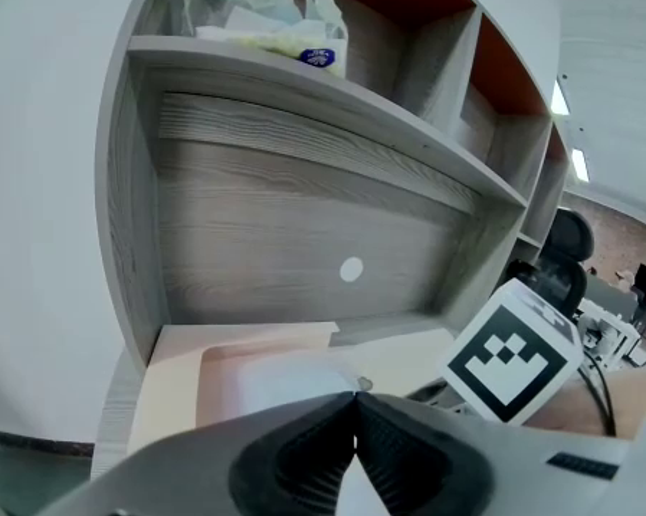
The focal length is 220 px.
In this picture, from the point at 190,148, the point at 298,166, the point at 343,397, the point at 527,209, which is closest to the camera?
the point at 343,397

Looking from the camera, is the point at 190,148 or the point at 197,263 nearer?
the point at 190,148

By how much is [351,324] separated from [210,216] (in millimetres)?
319

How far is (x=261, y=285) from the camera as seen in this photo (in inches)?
13.48

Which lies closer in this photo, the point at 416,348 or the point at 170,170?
the point at 170,170

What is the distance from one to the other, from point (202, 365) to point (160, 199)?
20.5 cm

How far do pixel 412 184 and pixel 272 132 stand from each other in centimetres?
24.1

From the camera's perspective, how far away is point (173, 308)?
0.297m

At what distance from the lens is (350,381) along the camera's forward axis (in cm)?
28.6

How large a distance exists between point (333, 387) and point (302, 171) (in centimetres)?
30.4

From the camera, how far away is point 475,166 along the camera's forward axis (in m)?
0.240

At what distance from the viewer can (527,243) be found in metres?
0.488

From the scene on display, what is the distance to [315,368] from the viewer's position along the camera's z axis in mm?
294

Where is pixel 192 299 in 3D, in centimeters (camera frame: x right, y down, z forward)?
(-19.9, 5.8, 30.6)

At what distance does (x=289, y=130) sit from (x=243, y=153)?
0.208ft

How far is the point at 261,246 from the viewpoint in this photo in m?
0.320

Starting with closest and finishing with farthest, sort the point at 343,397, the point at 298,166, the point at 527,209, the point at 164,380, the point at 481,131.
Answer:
1. the point at 343,397
2. the point at 164,380
3. the point at 298,166
4. the point at 527,209
5. the point at 481,131

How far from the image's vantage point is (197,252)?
288 millimetres

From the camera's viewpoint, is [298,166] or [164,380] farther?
[298,166]

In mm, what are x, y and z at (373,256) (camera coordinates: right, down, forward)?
(95, -4, 404)

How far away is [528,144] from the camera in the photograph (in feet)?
1.071

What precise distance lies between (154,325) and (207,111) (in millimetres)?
254

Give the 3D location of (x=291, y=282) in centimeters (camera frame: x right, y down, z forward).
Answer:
(-5.3, 4.0, 36.0)
